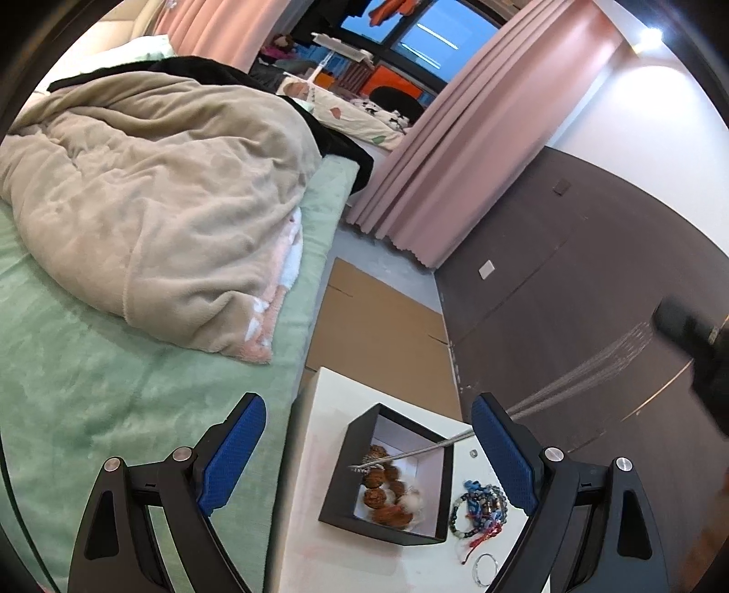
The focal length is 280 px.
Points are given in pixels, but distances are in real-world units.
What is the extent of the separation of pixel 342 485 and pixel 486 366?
1.04m

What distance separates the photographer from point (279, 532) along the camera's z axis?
184 millimetres

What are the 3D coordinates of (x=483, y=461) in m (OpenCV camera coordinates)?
(0.178, 0.219, 0.360)

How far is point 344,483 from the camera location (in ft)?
0.69

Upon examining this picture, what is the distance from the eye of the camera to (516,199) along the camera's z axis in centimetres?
134.7

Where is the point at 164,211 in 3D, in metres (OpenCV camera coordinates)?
(-0.220, -0.115, 0.232)

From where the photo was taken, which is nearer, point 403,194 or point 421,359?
point 421,359

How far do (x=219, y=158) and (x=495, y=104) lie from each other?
146.2 cm

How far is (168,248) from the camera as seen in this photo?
0.21 metres

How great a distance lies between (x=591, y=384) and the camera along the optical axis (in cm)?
63.6

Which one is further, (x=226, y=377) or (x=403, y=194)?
(x=403, y=194)

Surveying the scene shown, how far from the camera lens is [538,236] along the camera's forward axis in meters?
1.10

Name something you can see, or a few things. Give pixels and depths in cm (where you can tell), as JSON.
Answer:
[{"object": "silver ring bracelet", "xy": [484, 567]}, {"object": "brown bead bracelet", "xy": [382, 490]}, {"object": "green sheet", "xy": [91, 388]}, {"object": "dark wall panel", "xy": [569, 292], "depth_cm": 84.8}, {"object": "beige blanket", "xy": [159, 191], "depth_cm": 25.0}, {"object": "thin silver chain", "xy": [410, 453]}]

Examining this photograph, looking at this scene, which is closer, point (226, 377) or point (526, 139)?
point (226, 377)

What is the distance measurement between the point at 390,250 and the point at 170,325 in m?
1.65

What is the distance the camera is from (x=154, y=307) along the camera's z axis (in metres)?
0.19

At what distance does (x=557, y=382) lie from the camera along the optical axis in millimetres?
759

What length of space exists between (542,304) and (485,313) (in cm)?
33.0
